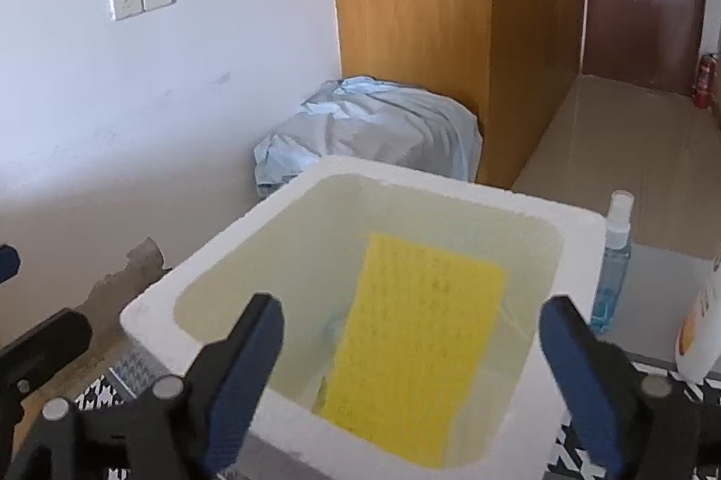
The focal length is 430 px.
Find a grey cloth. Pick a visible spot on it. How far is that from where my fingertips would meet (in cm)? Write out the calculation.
Where the fingertips would meet: at (413, 305), depth ≈ 12.9 cm
Grey cloth: at (353, 117), depth ≈ 135.5 cm
Forward = object depth - fingertip depth = 135.5 - 12.9 = 122.6 cm
Right of the fingertips ≈ -18.3 cm
Down from the fingertips ≈ -26.0 cm
Distance = √(forward² + right² + down²) = √(122.6² + (-18.3)² + (-26.0)²) = 126.7 cm
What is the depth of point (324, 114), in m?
1.391
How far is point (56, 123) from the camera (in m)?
0.709
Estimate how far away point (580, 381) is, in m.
0.081
